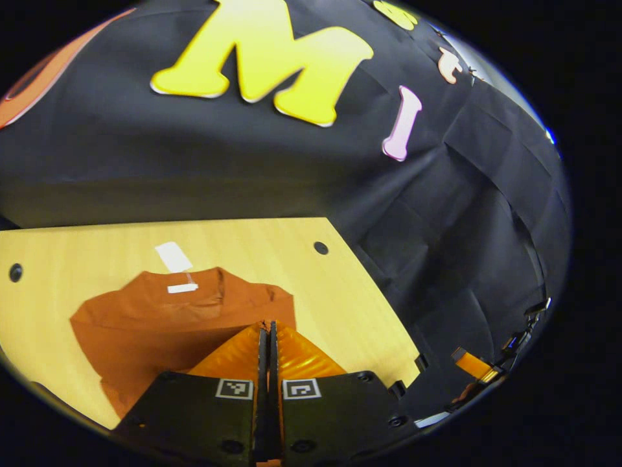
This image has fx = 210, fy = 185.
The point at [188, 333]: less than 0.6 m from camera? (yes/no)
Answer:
Yes.
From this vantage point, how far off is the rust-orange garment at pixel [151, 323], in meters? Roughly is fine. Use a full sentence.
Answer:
Along the camera's viewing axis, the rust-orange garment at pixel [151, 323] is 0.24 m out.
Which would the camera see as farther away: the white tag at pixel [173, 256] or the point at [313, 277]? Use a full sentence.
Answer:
Between the white tag at pixel [173, 256] and the point at [313, 277], the greater distance from the camera belongs to the point at [313, 277].
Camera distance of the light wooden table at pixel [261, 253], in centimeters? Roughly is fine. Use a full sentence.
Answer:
The distance from the camera to the light wooden table at pixel [261, 253] is 52 cm.
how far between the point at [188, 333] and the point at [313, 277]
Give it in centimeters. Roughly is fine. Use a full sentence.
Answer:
The distance separating the point at [188, 333] and the point at [313, 277] is roughly 36 cm.
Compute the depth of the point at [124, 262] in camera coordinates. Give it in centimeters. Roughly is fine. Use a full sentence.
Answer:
Looking through the camera, the point at [124, 262] is about 29 cm away.
